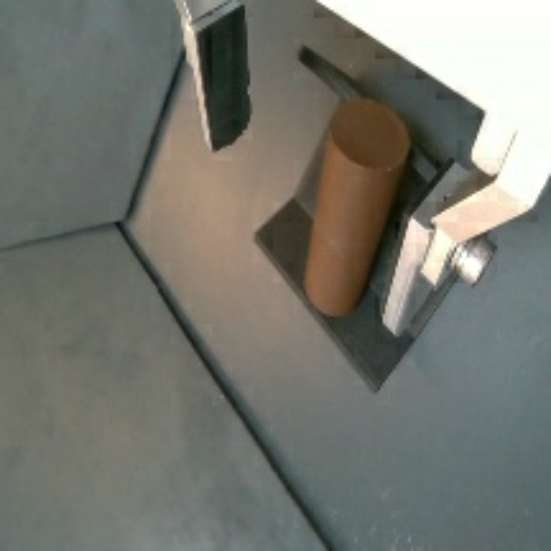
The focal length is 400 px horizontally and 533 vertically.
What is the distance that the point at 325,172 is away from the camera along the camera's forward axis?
0.21 m

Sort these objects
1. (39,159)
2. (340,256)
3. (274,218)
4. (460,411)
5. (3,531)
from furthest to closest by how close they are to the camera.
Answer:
(39,159) > (3,531) > (274,218) > (460,411) > (340,256)

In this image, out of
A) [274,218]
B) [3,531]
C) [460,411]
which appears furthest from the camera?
[3,531]

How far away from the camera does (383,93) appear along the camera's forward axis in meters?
0.27

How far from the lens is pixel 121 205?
16.20 inches

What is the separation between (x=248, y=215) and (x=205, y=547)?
0.21 metres

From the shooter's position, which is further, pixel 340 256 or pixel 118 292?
pixel 118 292

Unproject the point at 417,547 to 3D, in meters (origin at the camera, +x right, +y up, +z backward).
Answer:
(0.104, -0.149, -0.284)

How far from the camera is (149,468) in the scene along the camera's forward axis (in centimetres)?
34.0

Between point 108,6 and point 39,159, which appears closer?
point 108,6

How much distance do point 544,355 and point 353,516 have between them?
6.56 inches

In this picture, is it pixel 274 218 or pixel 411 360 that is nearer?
pixel 411 360

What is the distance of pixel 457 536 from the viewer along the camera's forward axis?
0.879ft

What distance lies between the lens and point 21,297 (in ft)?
1.31

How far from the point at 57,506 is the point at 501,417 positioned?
345 mm

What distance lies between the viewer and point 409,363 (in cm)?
27.6

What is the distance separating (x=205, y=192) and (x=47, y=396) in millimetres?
200

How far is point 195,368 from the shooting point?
0.37 m

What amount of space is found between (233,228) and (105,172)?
14.5cm

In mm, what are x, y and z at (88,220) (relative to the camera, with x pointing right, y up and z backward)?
(-194, 42, -415)

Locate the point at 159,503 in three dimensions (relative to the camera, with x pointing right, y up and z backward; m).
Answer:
(-0.096, -0.142, -0.329)

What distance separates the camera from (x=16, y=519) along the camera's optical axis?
33.0 centimetres

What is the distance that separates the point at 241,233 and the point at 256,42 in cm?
11.7
